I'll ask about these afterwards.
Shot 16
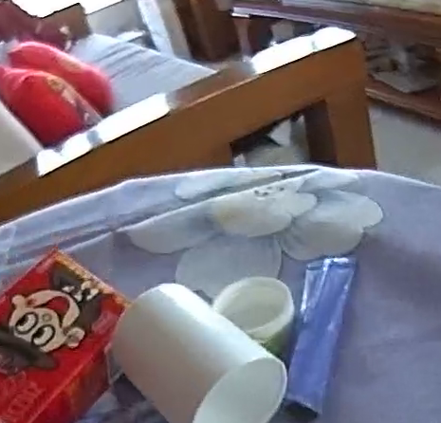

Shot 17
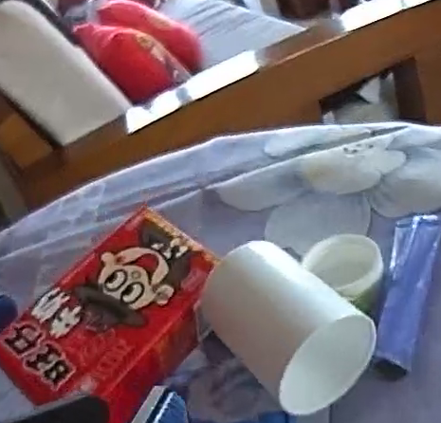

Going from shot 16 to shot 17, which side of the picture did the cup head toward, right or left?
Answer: Right.
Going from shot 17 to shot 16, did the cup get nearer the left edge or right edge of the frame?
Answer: Left edge.
